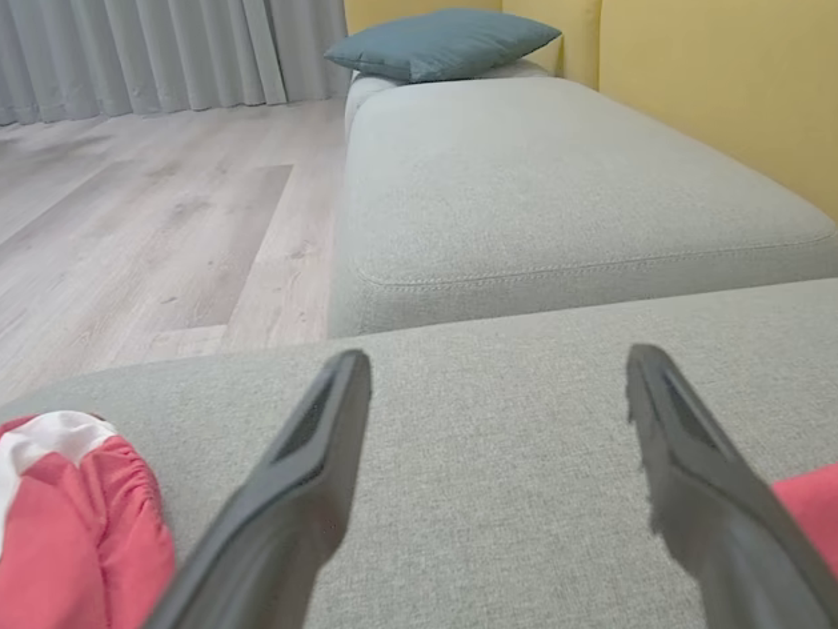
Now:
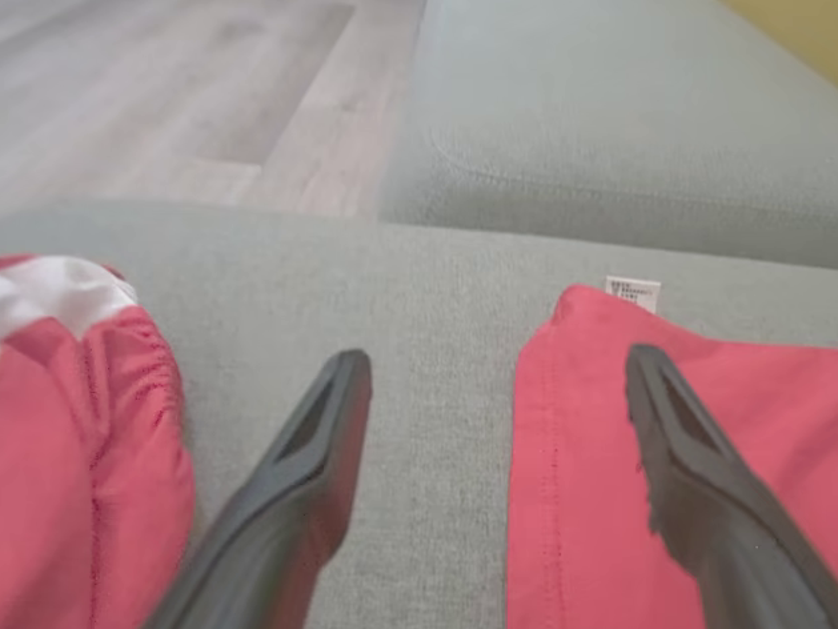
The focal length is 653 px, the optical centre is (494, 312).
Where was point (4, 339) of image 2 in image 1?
[23, 472]
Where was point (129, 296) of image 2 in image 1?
[110, 430]
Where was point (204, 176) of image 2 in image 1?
[175, 345]
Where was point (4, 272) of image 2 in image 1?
[16, 430]
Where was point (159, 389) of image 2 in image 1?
[140, 488]
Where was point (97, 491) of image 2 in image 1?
[103, 562]
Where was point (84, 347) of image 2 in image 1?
[81, 469]
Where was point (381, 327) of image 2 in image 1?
hidden
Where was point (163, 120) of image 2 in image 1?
[130, 304]
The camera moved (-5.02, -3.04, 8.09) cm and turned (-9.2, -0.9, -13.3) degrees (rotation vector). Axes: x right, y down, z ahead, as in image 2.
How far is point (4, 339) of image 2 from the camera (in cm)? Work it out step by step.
Same point in image 1: (23, 472)
Lens distortion: too large to triangulate
Estimated depth ≈ 19.3 cm
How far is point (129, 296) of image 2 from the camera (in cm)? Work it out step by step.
Same point in image 1: (110, 430)
Lens distortion: small
Without the rotation = (110, 430) rotated by (9.2, 0.9, 13.3) degrees = (121, 236)
Disparity in y = 236 - 296 = -60 px
Pixels from centre = 236 - 312 = -76 px
Depth = (focal length · move down - pixels from centre · move ahead) / disparity = (653 · (-3.04) - (-76) · 8.09) / (-60) = (-1985.12 - (-614.84)) / (-60) = -1370.28 / (-60) = 22.8 cm
